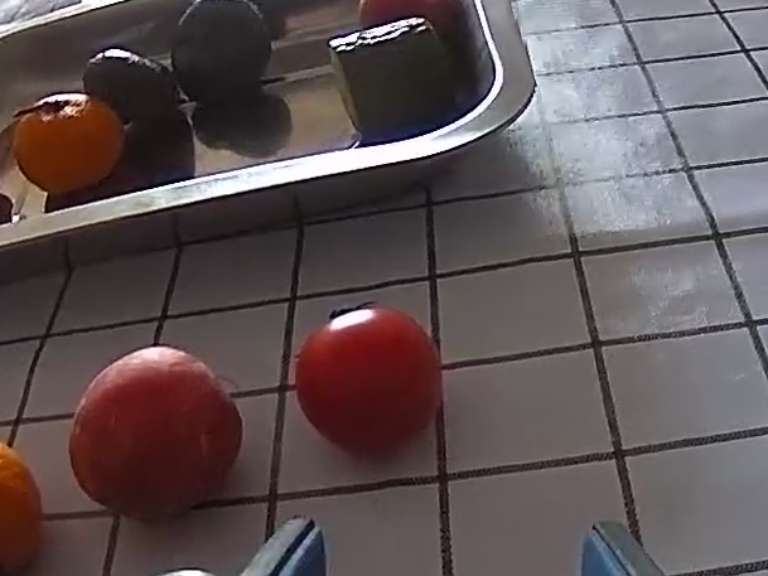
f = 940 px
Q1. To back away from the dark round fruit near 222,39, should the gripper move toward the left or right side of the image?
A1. right

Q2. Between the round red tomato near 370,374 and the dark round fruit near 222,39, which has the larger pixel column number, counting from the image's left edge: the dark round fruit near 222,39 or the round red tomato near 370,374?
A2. the round red tomato

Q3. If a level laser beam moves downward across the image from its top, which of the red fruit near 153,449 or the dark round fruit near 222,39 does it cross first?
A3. the dark round fruit

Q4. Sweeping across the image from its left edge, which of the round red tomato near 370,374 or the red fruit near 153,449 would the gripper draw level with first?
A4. the red fruit

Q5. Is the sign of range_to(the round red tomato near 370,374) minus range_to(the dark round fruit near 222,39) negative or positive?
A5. negative

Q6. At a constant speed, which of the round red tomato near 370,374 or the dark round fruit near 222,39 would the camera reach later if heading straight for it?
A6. the dark round fruit

